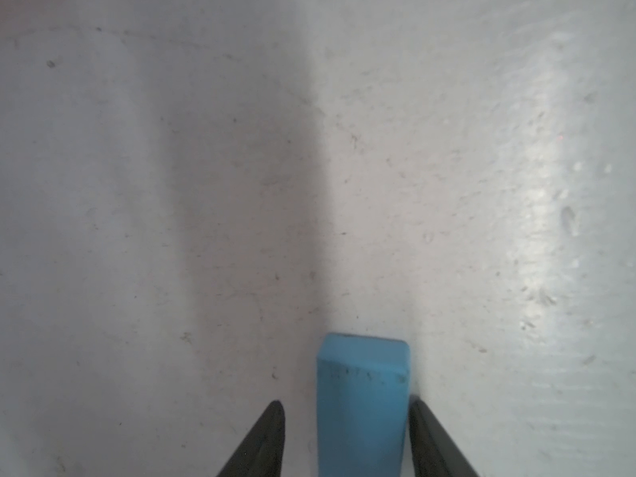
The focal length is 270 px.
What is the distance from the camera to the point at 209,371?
0.102 metres

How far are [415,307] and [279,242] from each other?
4.5 centimetres

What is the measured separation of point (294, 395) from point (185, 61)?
106 millimetres

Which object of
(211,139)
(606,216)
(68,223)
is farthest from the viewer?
(68,223)

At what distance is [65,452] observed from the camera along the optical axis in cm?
13.6

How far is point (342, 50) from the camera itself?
71mm

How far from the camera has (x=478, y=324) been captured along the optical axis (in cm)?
7.4

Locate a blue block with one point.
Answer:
(363, 397)

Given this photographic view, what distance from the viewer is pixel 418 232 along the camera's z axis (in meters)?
0.074

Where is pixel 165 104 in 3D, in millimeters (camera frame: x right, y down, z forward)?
(-46, -38, 86)

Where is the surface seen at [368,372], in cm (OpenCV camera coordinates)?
(1.4, 3.4, 7.0)

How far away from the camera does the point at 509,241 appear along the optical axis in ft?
0.223

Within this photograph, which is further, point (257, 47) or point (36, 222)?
point (36, 222)

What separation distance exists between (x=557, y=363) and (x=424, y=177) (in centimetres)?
6.2

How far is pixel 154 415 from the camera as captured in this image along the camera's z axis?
11.5 cm

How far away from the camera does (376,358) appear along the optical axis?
0.237ft

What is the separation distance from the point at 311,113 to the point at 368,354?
0.065 meters

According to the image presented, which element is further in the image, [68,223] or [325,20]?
[68,223]
